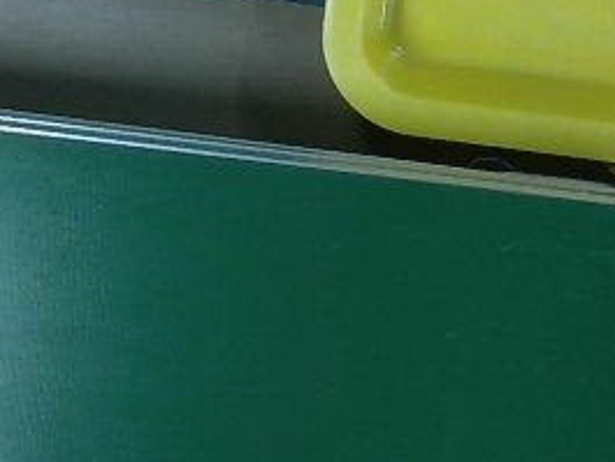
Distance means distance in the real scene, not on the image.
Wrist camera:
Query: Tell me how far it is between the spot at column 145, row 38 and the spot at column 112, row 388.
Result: 0.134 m
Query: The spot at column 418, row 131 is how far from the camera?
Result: 0.389 m
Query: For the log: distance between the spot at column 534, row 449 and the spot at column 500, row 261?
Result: 0.071 m
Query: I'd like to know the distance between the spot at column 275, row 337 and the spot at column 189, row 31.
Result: 0.125 m
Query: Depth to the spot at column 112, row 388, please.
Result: 0.385 m
